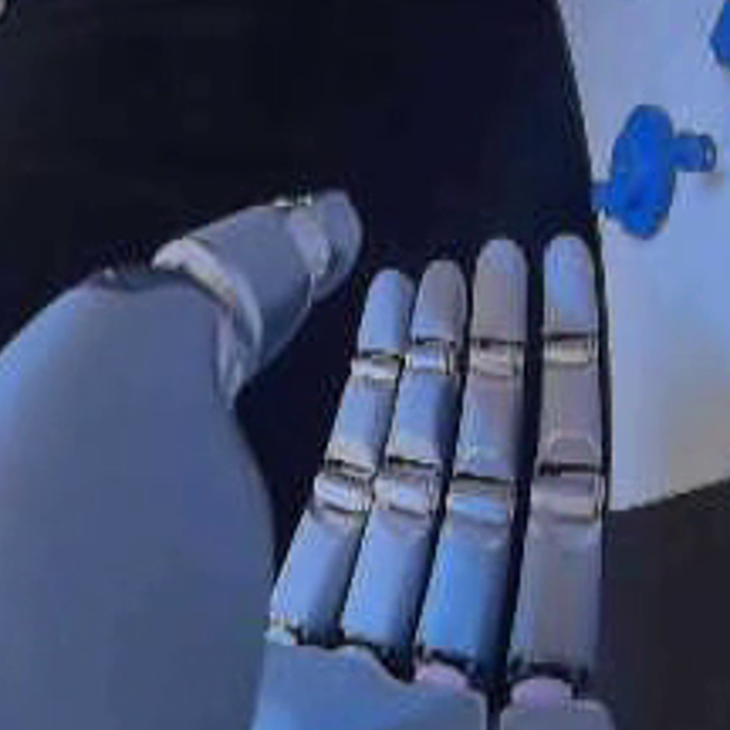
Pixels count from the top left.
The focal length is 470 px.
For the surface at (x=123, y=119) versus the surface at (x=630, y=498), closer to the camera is the surface at (x=630, y=498).
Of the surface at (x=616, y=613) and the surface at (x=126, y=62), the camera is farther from the surface at (x=126, y=62).
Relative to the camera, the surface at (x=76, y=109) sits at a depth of 85.6 cm.
